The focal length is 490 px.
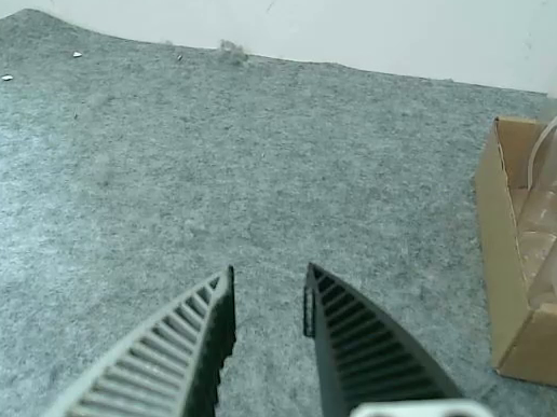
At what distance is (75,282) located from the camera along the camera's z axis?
0.921 feet

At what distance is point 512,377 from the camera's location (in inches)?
9.21

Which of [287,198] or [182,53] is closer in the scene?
[287,198]

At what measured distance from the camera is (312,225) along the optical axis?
312 millimetres

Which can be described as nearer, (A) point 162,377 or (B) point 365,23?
(A) point 162,377

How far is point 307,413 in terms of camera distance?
223 millimetres

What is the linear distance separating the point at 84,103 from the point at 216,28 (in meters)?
0.156

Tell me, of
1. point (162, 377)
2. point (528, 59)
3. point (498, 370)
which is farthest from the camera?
point (528, 59)

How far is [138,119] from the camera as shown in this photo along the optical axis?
411 mm

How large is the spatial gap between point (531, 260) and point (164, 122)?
0.292 meters

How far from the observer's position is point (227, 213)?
32.2 cm

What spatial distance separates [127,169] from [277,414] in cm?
21.4

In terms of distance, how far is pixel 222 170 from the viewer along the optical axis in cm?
35.7

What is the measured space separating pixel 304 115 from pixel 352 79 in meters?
0.081

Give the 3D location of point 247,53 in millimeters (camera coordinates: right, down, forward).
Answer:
(-32, -160, 498)

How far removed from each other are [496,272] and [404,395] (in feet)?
0.651

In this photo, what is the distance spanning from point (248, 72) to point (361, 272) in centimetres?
26.3

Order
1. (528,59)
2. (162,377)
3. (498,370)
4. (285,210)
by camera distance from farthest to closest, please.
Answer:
(528,59), (285,210), (498,370), (162,377)

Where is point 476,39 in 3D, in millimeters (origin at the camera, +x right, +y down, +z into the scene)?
(178, -152, 431)

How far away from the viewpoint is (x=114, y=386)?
3.44 inches

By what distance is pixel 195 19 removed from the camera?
0.497 meters

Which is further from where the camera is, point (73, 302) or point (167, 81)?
point (167, 81)

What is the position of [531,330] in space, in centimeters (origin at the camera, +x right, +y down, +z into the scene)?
(10.7, 5.1, 20.5)
